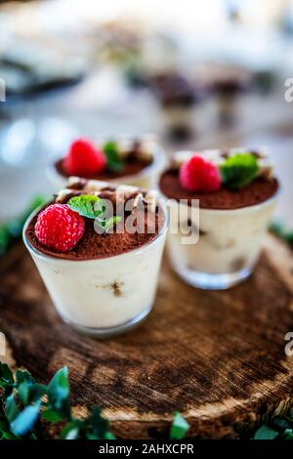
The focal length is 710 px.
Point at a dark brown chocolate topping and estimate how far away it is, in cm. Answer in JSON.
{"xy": [104, 240], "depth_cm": 33.5}
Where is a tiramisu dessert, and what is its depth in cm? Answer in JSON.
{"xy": [100, 254], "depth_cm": 33.0}
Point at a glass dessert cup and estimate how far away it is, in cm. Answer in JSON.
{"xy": [103, 286], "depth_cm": 34.1}
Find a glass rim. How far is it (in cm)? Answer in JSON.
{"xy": [91, 260], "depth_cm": 32.7}
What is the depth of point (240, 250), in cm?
39.4
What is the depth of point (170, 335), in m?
0.365
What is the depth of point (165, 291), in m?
0.400
